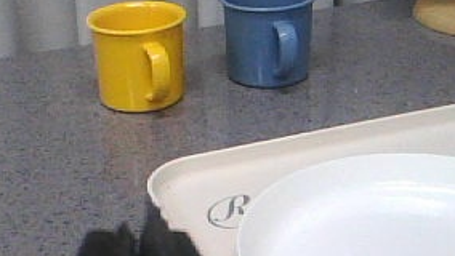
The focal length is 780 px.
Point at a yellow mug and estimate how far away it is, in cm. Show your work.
Position in the image: (136, 36)
Edges: (95, 56), (183, 56)
Size in pixels = 183 - 95 = 88 px
Physical size ≈ 6.8 cm
Depth = focal length × physical size / size in pixels = 780 × 6.8 / 88 = 60.3 cm
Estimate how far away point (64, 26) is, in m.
0.78
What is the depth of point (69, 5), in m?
0.77
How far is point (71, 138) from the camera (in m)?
0.58
